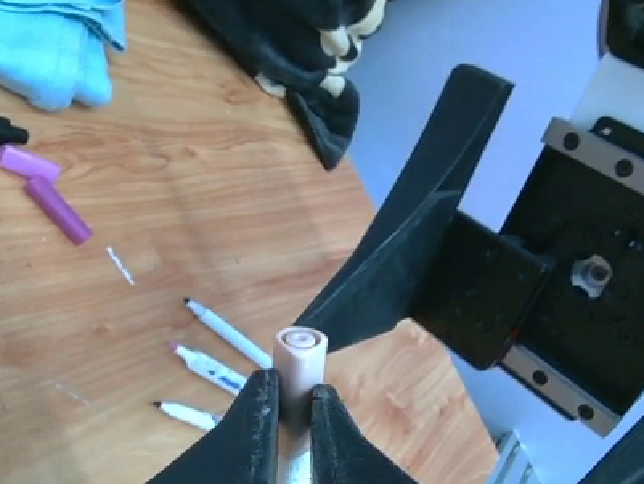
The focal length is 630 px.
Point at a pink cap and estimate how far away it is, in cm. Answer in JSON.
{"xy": [40, 190], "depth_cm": 33.3}
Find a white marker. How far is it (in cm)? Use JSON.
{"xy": [204, 312], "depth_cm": 39.7}
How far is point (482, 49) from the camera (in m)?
0.647
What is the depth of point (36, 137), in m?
0.357
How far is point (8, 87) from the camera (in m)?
0.345
